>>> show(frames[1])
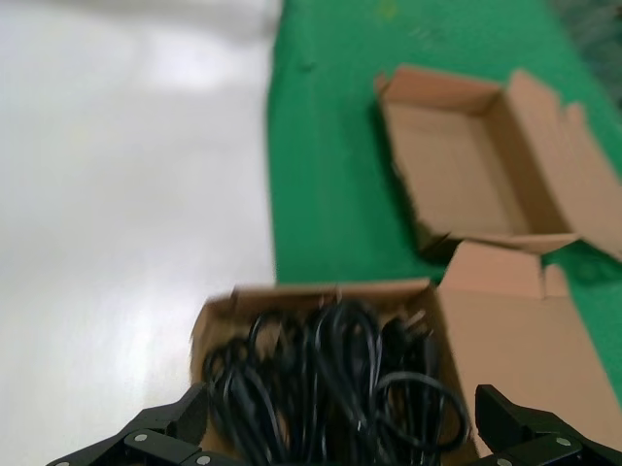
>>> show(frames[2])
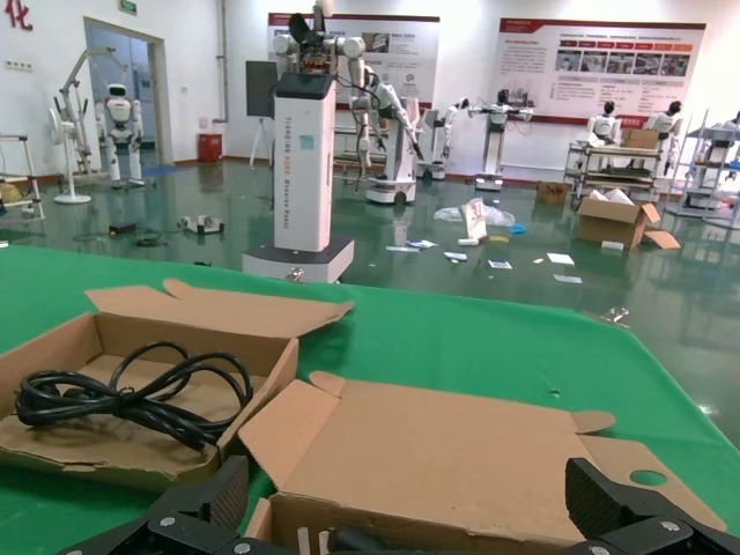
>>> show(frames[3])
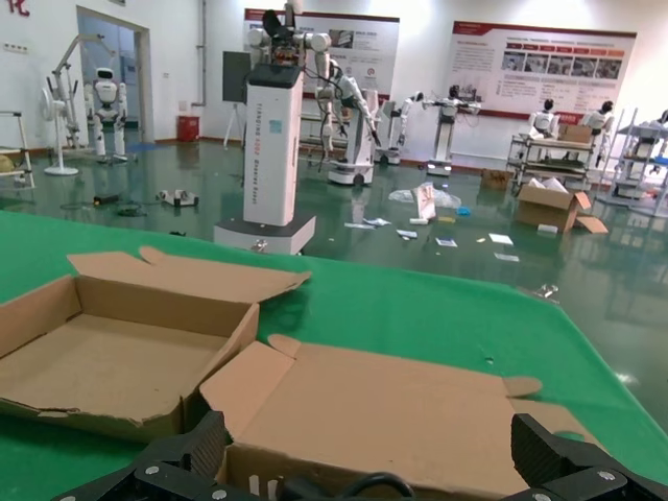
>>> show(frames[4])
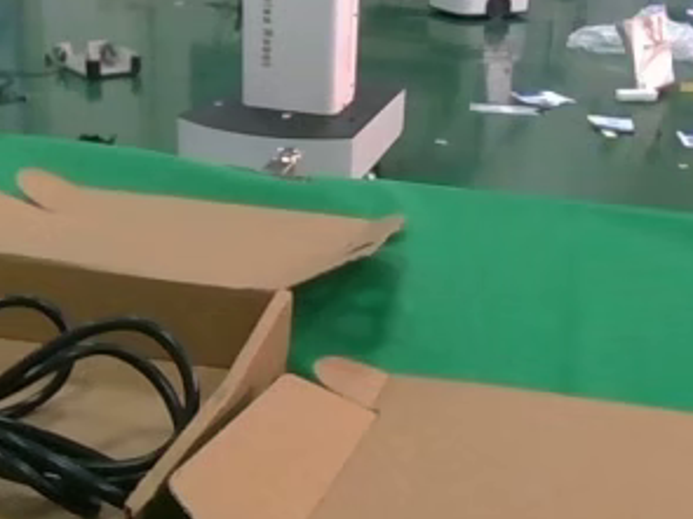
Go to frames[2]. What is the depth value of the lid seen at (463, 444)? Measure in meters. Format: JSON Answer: {"value_m": 0.392}
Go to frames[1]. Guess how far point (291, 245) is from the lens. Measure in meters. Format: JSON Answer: {"value_m": 0.390}
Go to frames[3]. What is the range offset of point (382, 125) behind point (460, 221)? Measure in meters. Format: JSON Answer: {"value_m": 2.294}
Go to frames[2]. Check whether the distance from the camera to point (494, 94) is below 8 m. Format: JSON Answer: {"value": true}
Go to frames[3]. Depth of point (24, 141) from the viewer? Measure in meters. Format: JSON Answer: {"value_m": 4.438}
